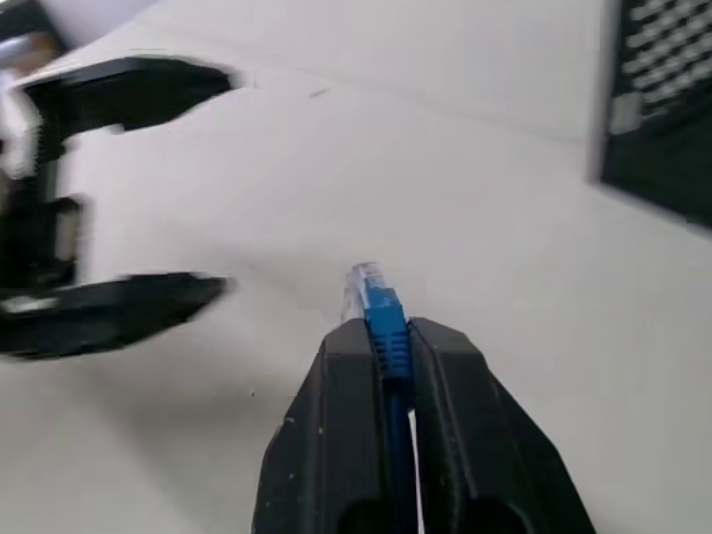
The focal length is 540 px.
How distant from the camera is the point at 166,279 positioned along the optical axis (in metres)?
0.18

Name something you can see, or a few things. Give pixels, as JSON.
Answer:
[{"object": "blue ethernet cable", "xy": [384, 337]}]

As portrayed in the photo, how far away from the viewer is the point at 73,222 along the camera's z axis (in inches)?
7.65

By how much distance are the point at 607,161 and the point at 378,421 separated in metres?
0.24

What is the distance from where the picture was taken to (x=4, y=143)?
0.557 feet

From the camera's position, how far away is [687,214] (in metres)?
0.24

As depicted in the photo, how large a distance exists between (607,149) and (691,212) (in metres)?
0.05

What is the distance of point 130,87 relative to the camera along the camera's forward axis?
0.18 m

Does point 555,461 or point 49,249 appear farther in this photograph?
point 49,249

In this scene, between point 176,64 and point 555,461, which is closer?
point 555,461

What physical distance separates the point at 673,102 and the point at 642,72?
0.68 inches

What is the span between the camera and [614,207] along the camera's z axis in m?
0.25

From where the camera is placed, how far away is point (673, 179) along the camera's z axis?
23.7 centimetres

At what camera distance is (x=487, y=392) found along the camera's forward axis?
0.234ft

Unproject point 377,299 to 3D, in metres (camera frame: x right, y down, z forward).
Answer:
(0.004, 0.006, 0.099)

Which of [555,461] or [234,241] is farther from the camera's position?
[234,241]

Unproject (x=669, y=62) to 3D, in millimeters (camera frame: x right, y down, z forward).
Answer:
(120, -78, 211)
